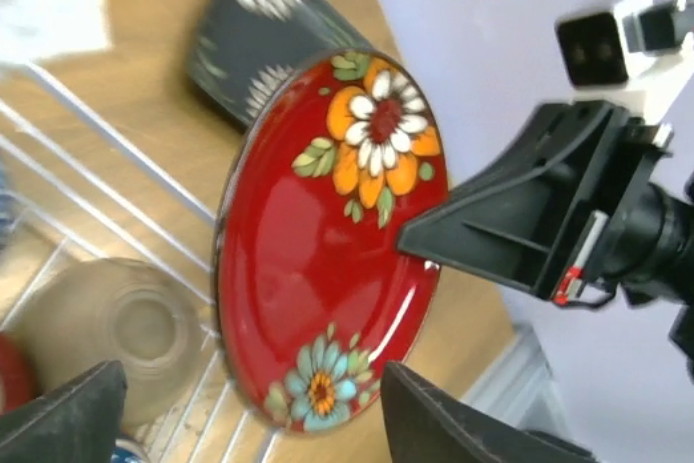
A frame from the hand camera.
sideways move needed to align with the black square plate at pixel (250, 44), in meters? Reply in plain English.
The side-to-side move that centers the gripper on the black square plate at pixel (250, 44) is 0.014 m to the left.
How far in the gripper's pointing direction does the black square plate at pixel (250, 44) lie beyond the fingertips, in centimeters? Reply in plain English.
To be level with the black square plate at pixel (250, 44), the gripper must still advance 40.6 cm.
